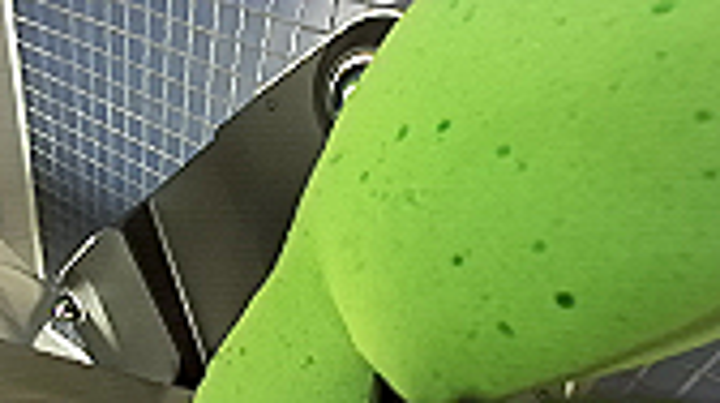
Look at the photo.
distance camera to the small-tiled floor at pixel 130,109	76.7 cm
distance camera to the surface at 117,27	70.3 cm
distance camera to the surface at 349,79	24.2 cm
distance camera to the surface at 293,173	30.0 cm
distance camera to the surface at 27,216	104.6 cm
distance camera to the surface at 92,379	26.7 cm
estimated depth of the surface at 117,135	81.2 cm
